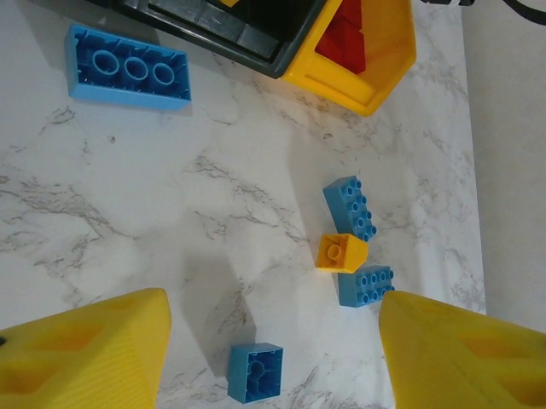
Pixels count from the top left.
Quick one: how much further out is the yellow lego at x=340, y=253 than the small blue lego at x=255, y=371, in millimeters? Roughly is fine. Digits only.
60

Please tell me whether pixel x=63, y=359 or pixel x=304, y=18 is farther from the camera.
pixel x=304, y=18

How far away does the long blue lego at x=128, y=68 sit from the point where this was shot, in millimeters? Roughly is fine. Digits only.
188

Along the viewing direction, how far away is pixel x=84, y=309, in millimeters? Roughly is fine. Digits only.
77

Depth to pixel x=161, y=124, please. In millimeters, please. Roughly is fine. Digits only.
216

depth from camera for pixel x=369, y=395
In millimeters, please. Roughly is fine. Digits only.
331

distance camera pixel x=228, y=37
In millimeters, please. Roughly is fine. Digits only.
215

